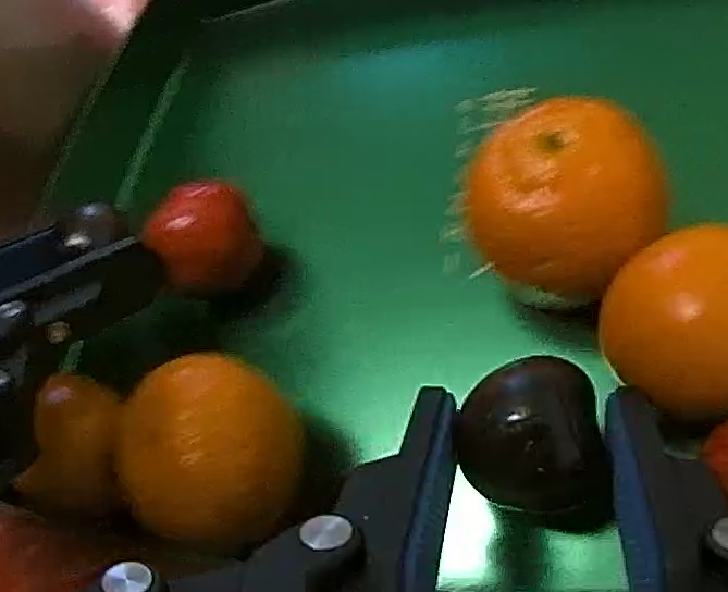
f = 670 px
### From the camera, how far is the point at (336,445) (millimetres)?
158 millimetres

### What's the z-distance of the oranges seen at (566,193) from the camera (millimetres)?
125 millimetres

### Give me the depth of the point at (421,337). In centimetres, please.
16.2 centimetres

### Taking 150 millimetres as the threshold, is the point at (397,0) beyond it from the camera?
yes

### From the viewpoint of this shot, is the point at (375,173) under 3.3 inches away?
no

